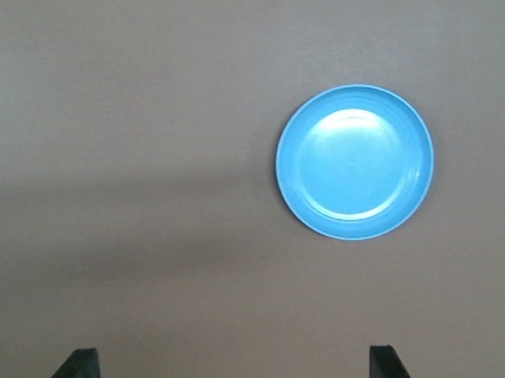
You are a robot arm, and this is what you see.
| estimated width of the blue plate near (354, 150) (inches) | 7.7 |
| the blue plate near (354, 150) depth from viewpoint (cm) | 58.5 |
